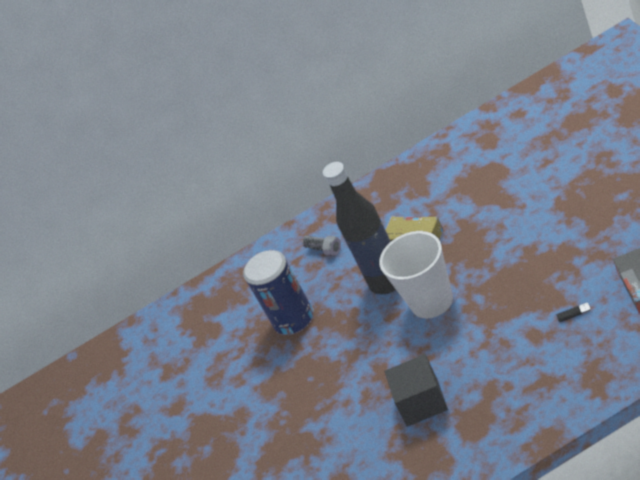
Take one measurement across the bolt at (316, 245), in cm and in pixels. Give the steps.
Actual size ≈ 6.0 cm
Endpoints: (303, 245), (340, 245)
Size in the image = 340 − 303 = 37 px
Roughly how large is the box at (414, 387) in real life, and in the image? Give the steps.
Actual size ≈ 8.1 cm
Endpoints: (404, 362), (427, 418)
Size in the image = √((427 − 404)² + (418 − 362)²) = 61 px
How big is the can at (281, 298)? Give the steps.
Actual size ≈ 13.2 cm
Endpoints: (257, 254), (299, 330)
Size in the image = √((299 − 257)² + (330 − 254)²) = 87 px
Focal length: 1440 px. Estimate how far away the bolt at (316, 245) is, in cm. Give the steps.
Distance from the camera = focal length × actual size ÷ size in the image = 1440 × 6.0 ÷ 37 = 233.5 cm
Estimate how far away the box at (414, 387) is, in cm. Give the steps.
Distance from the camera = focal length × actual size ÷ size in the image = 1440 × 8.1 ÷ 61 = 191.2 cm
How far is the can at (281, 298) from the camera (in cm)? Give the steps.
Distance from the camera = focal length × actual size ÷ size in the image = 1440 × 13.2 ÷ 87 = 218.5 cm
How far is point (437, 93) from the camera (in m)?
2.572
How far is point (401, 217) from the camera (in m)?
2.198
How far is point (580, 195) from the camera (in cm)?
213.3
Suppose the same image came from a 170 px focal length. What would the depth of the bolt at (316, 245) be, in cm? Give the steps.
Distance from the camera = focal length × actual size ÷ size in the image = 170 × 6.0 ÷ 37 = 27.6 cm
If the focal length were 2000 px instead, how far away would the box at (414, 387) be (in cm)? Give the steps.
Distance from the camera = focal length × actual size ÷ size in the image = 2000 × 8.1 ÷ 61 = 265.6 cm
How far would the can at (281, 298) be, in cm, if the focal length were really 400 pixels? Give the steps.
Distance from the camera = focal length × actual size ÷ size in the image = 400 × 13.2 ÷ 87 = 60.7 cm
